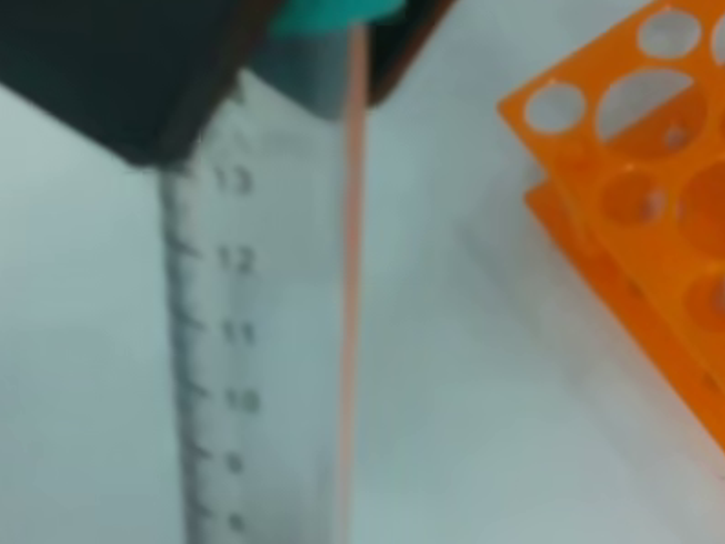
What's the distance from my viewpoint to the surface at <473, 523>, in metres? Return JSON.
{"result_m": 0.325}
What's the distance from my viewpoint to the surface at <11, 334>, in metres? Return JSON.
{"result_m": 0.396}
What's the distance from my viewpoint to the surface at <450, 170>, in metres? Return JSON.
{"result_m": 0.378}
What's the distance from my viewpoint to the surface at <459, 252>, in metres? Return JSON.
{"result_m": 0.364}
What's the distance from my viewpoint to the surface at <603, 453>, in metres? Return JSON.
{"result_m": 0.325}
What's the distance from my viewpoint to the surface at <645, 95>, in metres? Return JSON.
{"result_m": 0.358}
